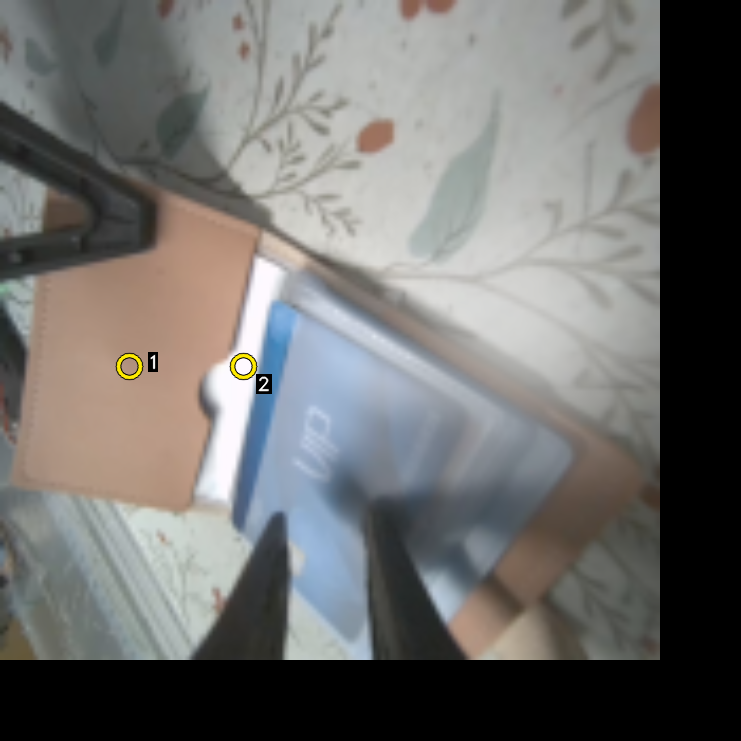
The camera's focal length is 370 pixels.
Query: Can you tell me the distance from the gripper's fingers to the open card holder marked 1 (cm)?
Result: Close to 7.8 cm.
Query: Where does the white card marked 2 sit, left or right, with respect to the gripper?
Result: Left.
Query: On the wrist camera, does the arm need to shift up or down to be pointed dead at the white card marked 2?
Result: Should be up.
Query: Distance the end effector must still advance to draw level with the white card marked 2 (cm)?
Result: Still 4.2 cm.
